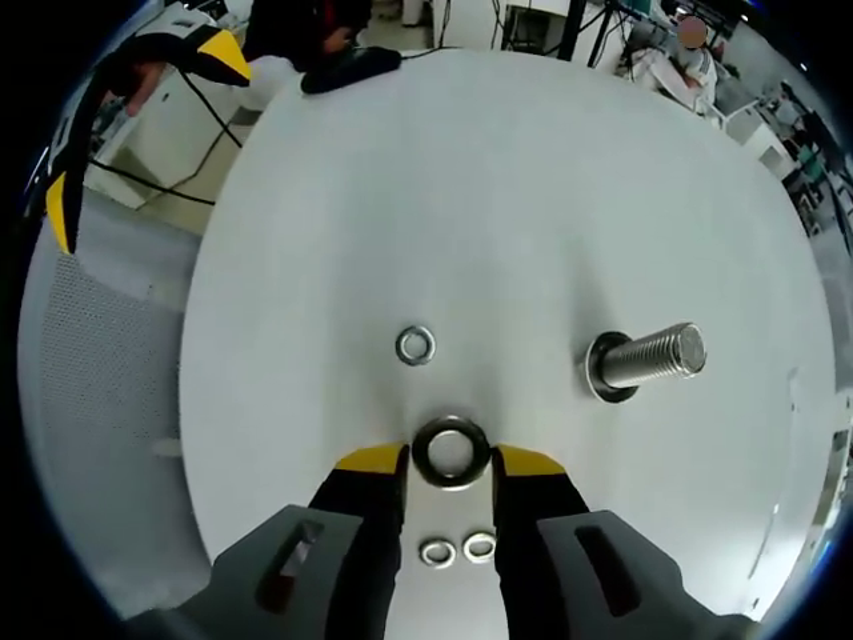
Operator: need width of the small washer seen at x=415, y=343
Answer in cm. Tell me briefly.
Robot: Somewhere near 1.8 centimeters.
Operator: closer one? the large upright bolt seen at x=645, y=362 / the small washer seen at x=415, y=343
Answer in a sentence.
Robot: The large upright bolt is closer.
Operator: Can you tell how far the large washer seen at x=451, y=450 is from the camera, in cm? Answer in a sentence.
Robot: I'd estimate 12.1 centimeters.
